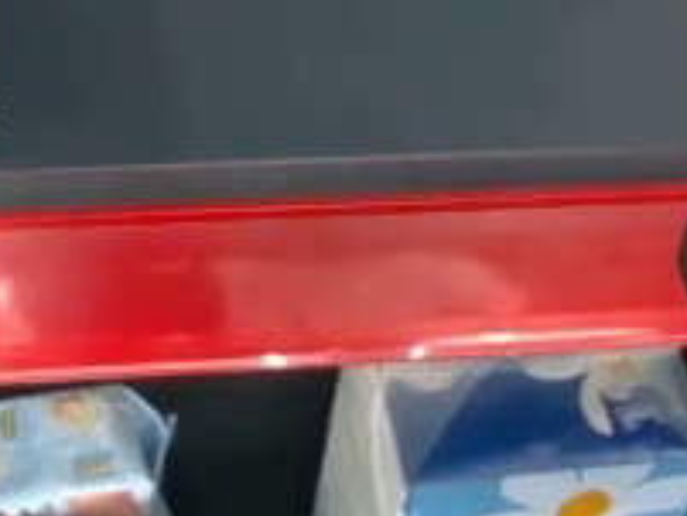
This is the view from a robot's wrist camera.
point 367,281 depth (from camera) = 26.6 cm.
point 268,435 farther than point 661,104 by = 40.2 cm.
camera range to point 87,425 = 57.8 cm.
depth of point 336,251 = 26.1 cm.
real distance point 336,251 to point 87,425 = 35.6 cm.
